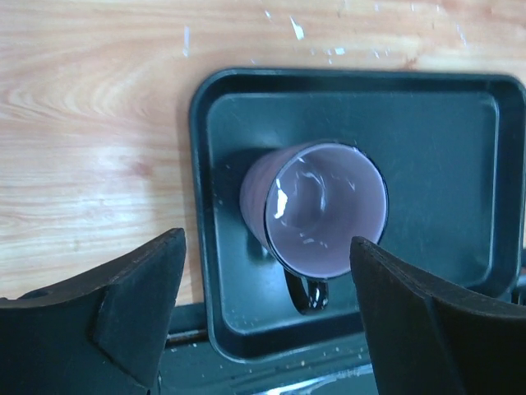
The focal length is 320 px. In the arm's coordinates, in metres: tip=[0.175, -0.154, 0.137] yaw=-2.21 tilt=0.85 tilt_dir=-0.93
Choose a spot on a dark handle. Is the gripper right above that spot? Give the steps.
Dark handle: pixel (309, 302)
Going straight down, the gripper lands at: (222, 211)
Gap right in the picture ≈ 0.053 m
Gap up in the picture ≈ -0.059 m
Picture right, in the arm's axes = (cos(yaw), sin(yaw)) = (cos(-2.21), sin(-2.21)) = (-0.597, -0.803)
Picture up, in the arm's axes = (-sin(yaw), cos(yaw)) = (0.803, -0.597)
Move = gap right × picture right + gap up × picture up = 0.053 × (-0.597, -0.803) + (-0.059) × (0.803, -0.597) = (-0.079, -0.007) m
Goal = tip + move = (0.175, -0.154) + (-0.079, -0.007) = (0.096, -0.161) m
Distance to move = √((-0.079)² + (-0.007)²) = 0.079 m
Lined up (within 0.02 m)? 0.079 ≥ 0.02, so no
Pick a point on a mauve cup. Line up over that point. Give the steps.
Mauve cup: pixel (311, 197)
Going straight down, the gripper lands at: (222, 211)
Gap right in the picture ≈ 0.075 m
Gap up in the picture ≈ 0.013 m
Picture right, in the arm's axes = (cos(yaw), sin(yaw)) = (cos(-2.21), sin(-2.21)) = (-0.597, -0.803)
Picture up, in the arm's axes = (-sin(yaw), cos(yaw)) = (0.803, -0.597)
Move = gap right × picture right + gap up × picture up = 0.075 × (-0.597, -0.803) + 0.013 × (0.803, -0.597) = (-0.034, -0.068) m
Goal = tip + move = (0.175, -0.154) + (-0.034, -0.068) = (0.141, -0.222) m
Distance to move = √((-0.034)² + (-0.068)²) = 0.076 m
Lined up to begin with (within 0.02 m)? 0.076 ≥ 0.02, so no
